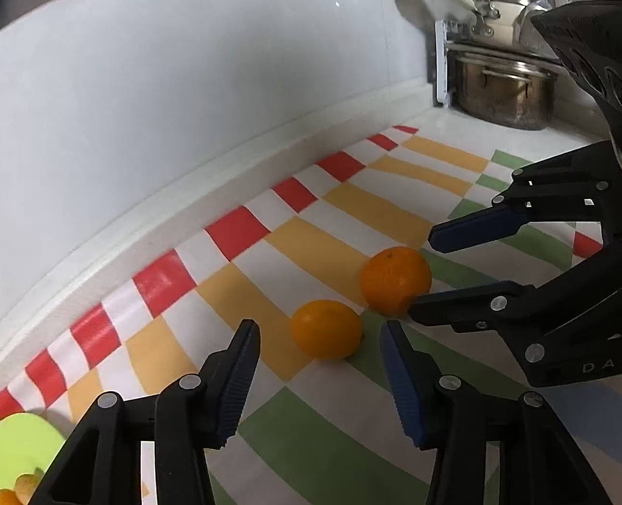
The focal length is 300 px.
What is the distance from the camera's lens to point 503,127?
0.372m

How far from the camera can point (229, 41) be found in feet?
0.635

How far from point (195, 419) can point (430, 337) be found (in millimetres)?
133

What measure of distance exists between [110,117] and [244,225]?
0.144 m

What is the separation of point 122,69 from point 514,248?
0.319 meters

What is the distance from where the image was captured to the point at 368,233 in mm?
225

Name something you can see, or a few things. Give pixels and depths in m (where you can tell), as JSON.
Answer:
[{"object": "smaller orange", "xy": [326, 330], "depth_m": 0.141}, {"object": "checkered cloth", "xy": [303, 453], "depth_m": 0.116}, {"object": "green plate", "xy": [20, 448]}, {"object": "larger orange", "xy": [395, 279], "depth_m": 0.150}]

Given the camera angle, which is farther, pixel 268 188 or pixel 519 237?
pixel 268 188

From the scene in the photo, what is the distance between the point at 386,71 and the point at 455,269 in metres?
0.319

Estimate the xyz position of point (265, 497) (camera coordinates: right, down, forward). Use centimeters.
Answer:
(-2.2, 11.3, 10.0)

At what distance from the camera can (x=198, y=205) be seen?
0.750ft

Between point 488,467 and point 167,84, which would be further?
point 167,84

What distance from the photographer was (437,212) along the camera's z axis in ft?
0.761

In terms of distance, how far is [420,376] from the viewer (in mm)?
78

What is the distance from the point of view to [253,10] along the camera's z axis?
190 mm

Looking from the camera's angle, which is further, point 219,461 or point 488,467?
point 219,461

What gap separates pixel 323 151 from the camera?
30.4 cm

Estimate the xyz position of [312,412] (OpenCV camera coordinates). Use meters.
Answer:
(0.001, 0.080, 0.132)
